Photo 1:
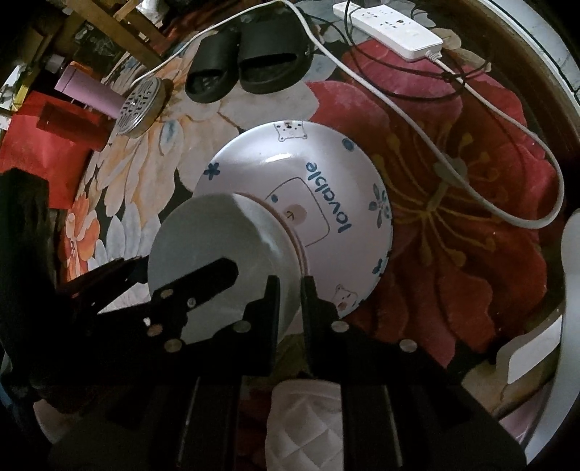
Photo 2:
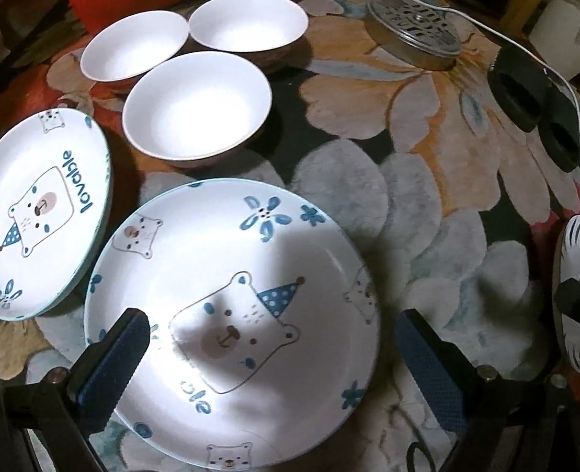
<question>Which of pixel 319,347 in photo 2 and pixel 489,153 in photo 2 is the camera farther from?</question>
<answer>pixel 489,153 in photo 2</answer>
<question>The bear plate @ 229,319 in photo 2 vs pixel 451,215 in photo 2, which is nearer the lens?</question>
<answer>the bear plate @ 229,319 in photo 2</answer>
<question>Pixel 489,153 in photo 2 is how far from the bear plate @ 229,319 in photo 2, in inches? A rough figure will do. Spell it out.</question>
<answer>thirteen inches</answer>
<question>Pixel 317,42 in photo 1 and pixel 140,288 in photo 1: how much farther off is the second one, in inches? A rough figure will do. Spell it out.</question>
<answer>three inches</answer>
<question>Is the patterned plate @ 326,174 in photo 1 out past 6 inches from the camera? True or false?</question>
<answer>true</answer>
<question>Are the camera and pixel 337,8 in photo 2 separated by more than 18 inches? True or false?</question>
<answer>false</answer>
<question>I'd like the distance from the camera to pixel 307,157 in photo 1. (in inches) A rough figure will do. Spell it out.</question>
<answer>eight inches</answer>
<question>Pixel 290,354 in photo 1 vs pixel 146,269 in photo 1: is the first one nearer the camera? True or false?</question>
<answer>false</answer>
